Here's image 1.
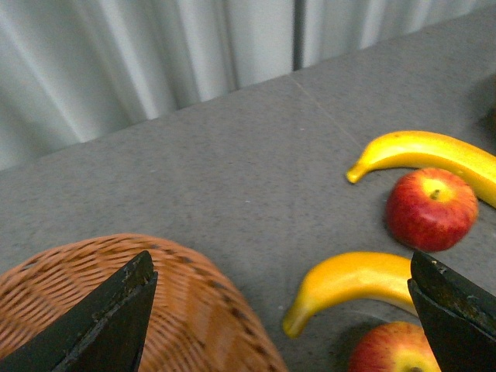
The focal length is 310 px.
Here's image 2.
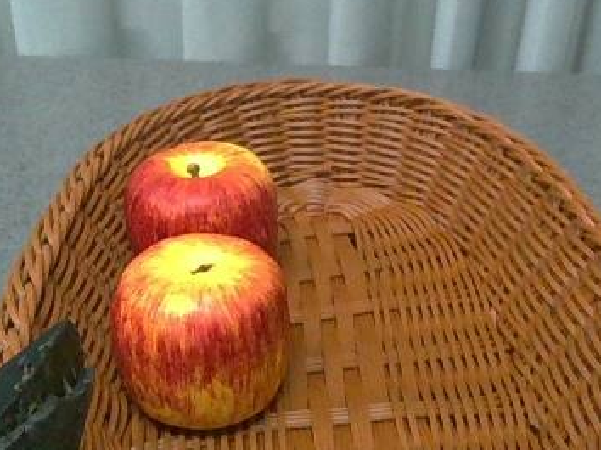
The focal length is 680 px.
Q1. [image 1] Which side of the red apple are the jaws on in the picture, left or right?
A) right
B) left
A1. B

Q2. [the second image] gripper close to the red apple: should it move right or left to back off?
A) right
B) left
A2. A

